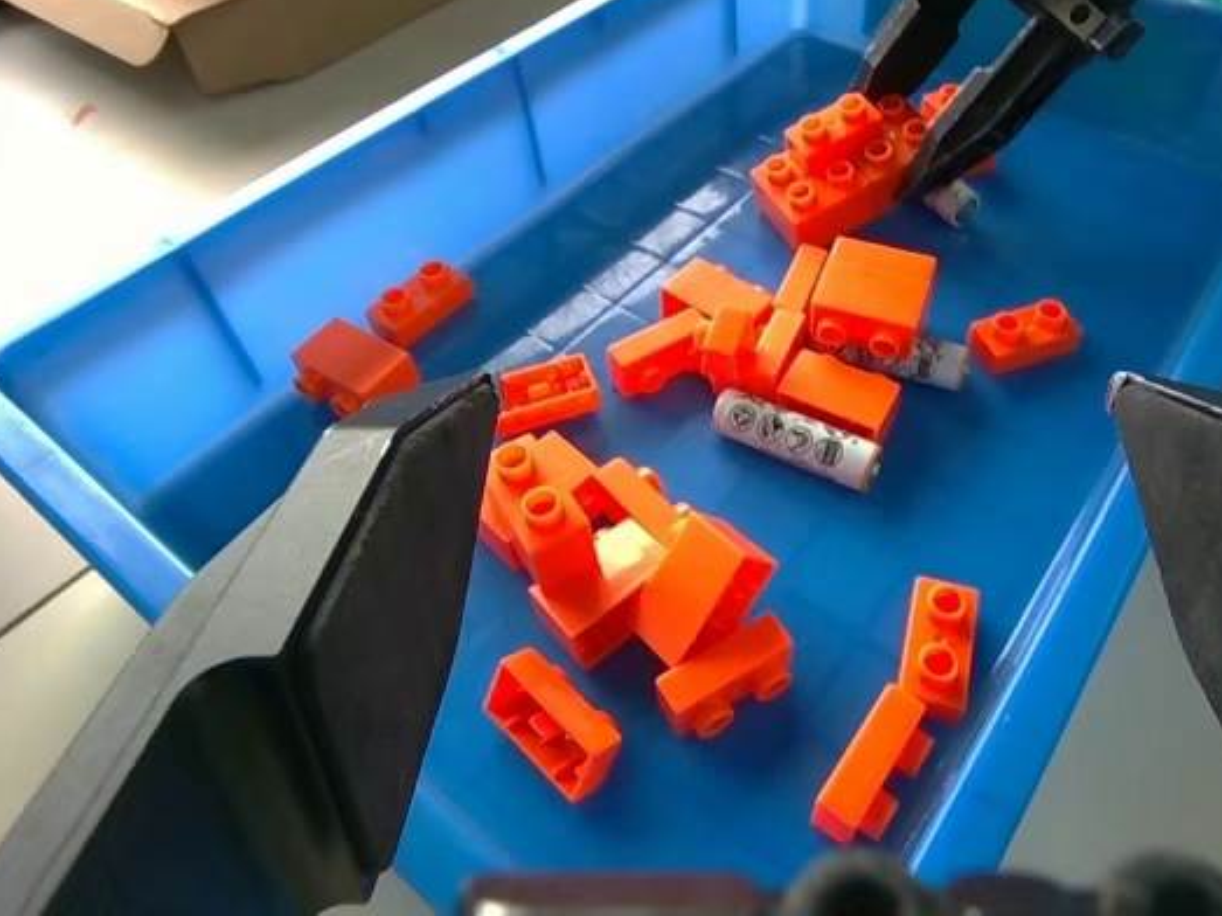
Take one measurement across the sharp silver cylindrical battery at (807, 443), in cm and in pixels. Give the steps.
Real size: about 4.4 cm
Edges: (716, 408), (877, 471)
Size in pixels = sqrt((877 - 716)^2 + (471 - 408)^2) = 173 px
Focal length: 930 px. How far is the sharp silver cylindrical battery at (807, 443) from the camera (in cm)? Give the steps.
Distance from the camera = focal length * real size / size in pixels = 930 * 4.4 / 173 = 23.7 cm
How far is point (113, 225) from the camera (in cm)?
31.4
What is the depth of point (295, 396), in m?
0.252
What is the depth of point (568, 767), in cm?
18.2
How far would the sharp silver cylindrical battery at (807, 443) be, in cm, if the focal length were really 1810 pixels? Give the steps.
Distance from the camera = focal length * real size / size in pixels = 1810 * 4.4 / 173 = 46.0 cm
